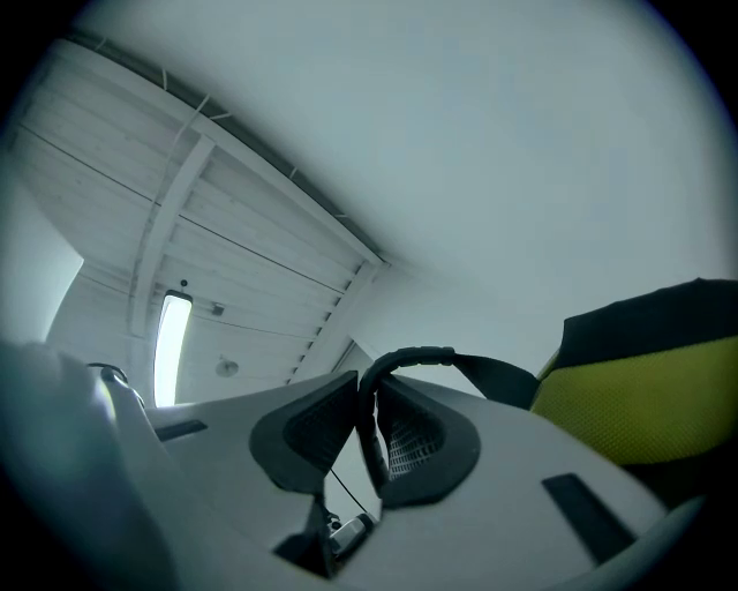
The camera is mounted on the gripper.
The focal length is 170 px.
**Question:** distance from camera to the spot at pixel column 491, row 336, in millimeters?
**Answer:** In this image, the depth of the spot at pixel column 491, row 336 is roughly 1229 mm.

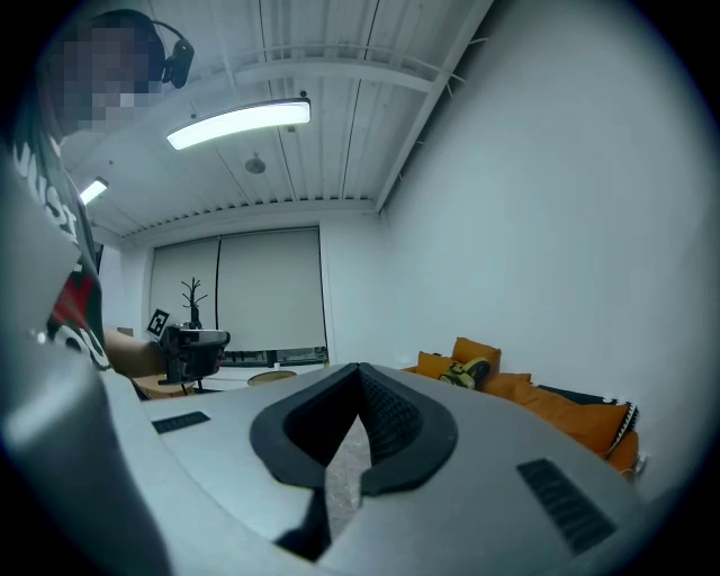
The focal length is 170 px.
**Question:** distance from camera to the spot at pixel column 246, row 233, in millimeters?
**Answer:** In this image, the depth of the spot at pixel column 246, row 233 is roughly 2341 mm.

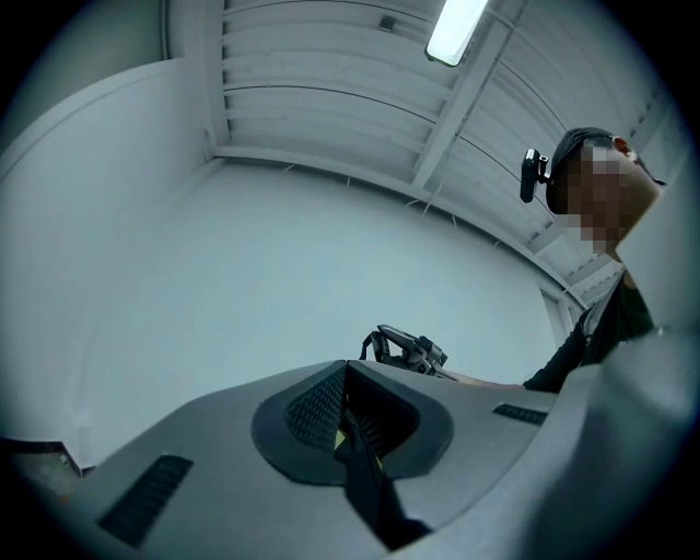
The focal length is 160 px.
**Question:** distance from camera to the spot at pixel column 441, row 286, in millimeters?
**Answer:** In this image, the depth of the spot at pixel column 441, row 286 is roughly 1063 mm.

